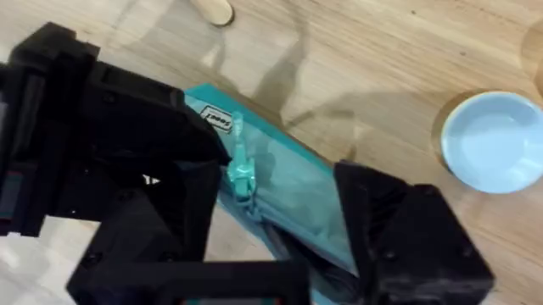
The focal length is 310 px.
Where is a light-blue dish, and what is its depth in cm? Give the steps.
Location: (497, 139)
Endpoints: (487, 89), (487, 192)
Size in the image = 192 - 89 = 103 px
Actual size ≈ 8.2 cm
Distance = focal length × actual size / size in the image = 310 × 8.2 / 103 = 24.7 cm
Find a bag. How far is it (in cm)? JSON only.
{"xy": [296, 195], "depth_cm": 21.7}
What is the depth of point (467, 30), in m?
0.26
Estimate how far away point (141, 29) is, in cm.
31.0
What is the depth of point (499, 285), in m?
0.26
